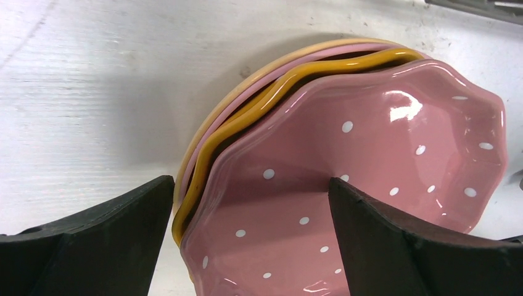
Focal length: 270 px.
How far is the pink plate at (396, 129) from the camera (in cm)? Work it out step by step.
True size: about 19.2 cm
Edges: (186, 263), (499, 98)
Size in the image = sqrt((499 - 186)^2 + (263 - 98)^2) = 354 px
Depth = focal length * true size / size in the image = 270 * 19.2 / 354 = 14.6 cm
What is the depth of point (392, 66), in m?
0.13
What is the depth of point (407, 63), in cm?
12.6
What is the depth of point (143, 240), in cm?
11.0
